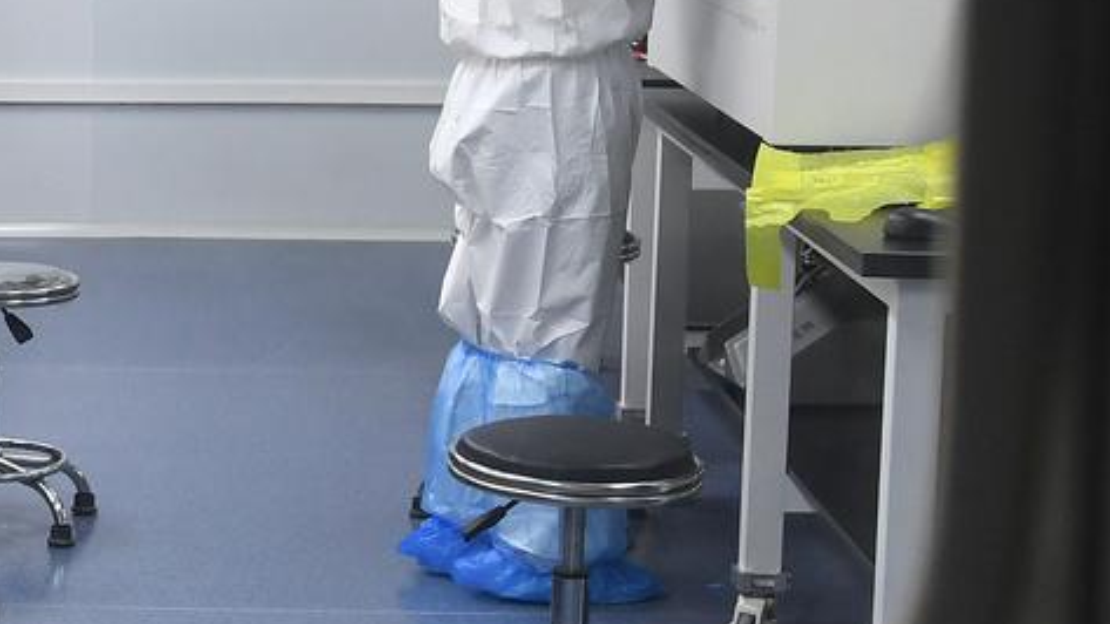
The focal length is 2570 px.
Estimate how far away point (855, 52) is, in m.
4.14
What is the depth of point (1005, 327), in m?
2.13
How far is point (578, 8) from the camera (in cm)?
468.2
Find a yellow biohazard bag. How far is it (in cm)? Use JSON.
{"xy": [836, 195], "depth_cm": 405.8}
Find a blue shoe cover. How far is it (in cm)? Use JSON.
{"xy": [536, 575], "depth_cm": 466.4}
